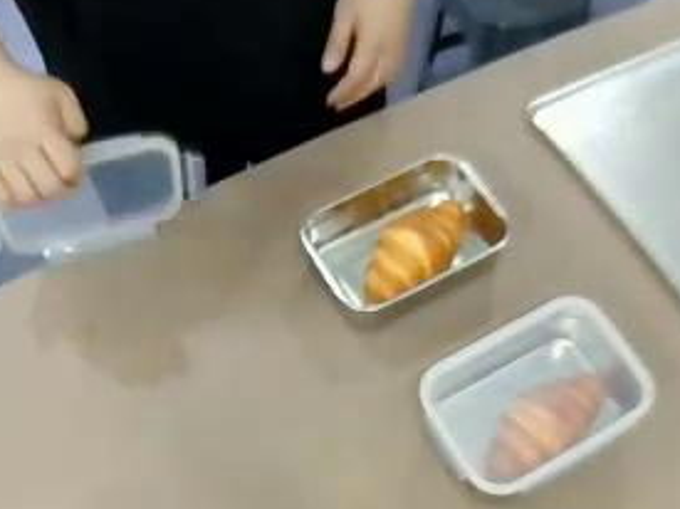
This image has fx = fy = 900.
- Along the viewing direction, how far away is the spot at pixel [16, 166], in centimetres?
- It's 72.2 centimetres away.
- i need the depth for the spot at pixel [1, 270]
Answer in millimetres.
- About 1996 millimetres.
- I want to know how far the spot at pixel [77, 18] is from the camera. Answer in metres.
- Its depth is about 0.846 metres.
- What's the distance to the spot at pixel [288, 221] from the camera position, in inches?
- It's about 37.0 inches away.
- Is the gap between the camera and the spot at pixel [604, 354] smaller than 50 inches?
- yes
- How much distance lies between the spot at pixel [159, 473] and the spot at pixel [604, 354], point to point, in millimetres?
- Close to 425 millimetres.
